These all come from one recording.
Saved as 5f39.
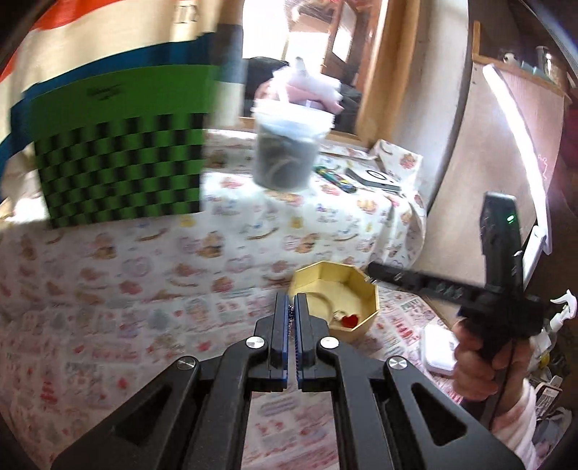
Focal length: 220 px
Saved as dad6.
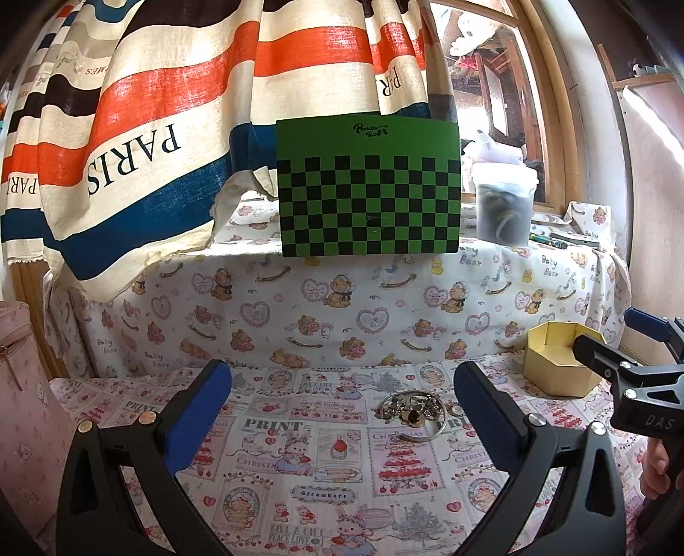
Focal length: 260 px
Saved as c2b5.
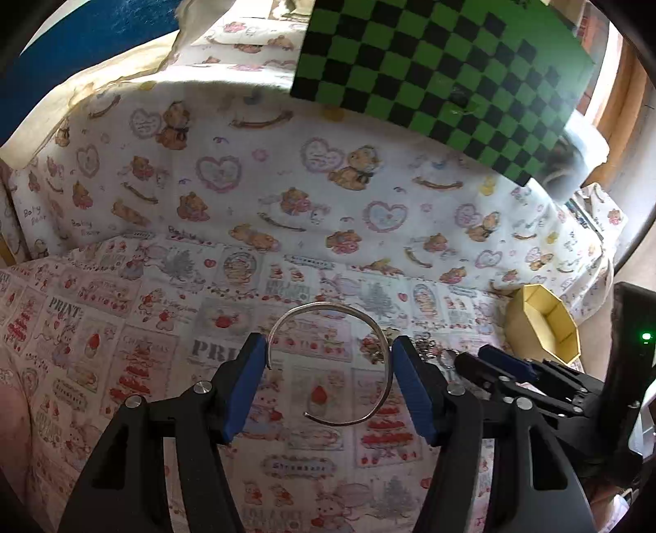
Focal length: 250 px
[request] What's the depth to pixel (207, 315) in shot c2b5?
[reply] around 6.5 inches
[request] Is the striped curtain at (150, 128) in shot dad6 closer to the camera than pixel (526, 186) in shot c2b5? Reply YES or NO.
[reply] NO
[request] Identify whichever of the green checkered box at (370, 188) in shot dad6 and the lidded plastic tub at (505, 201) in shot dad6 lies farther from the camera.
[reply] the lidded plastic tub
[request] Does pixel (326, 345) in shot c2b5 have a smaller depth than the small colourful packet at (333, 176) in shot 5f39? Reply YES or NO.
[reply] YES
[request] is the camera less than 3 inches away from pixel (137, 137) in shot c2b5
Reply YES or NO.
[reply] NO
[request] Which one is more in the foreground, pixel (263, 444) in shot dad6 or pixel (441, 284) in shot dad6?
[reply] pixel (263, 444) in shot dad6
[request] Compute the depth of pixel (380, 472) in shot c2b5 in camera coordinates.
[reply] around 4.9 inches
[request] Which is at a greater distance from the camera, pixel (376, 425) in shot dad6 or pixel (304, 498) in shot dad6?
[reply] pixel (376, 425) in shot dad6
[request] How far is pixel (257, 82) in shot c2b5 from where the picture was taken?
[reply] around 4.5 inches
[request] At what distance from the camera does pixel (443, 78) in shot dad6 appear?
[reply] around 8.8 inches
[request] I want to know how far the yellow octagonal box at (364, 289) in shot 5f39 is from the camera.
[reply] around 12.4 inches
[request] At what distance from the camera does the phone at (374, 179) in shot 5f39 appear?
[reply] around 13.6 inches
